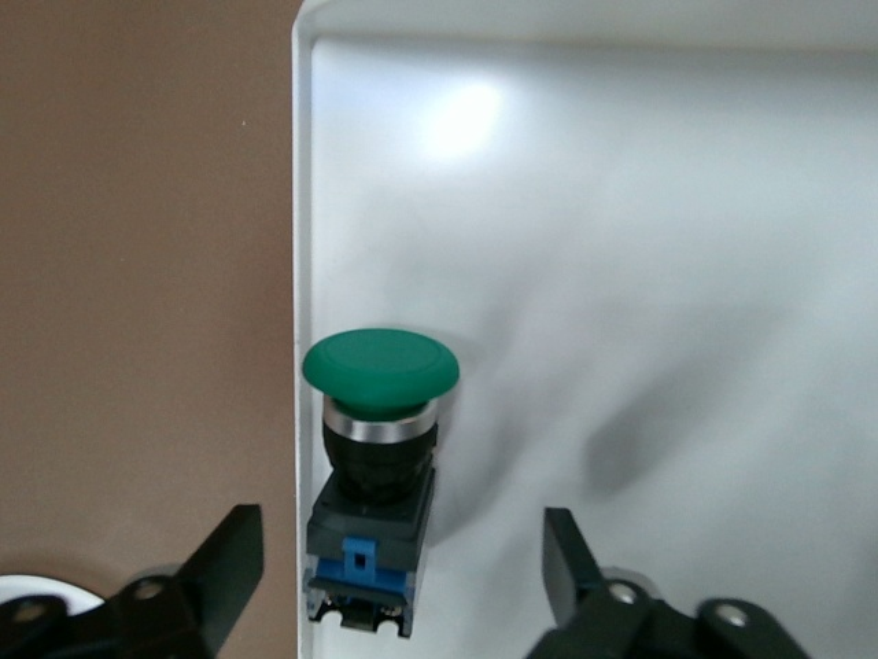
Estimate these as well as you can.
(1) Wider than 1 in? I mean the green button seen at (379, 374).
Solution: Yes
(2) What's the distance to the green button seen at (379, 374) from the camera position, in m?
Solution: 0.129 m
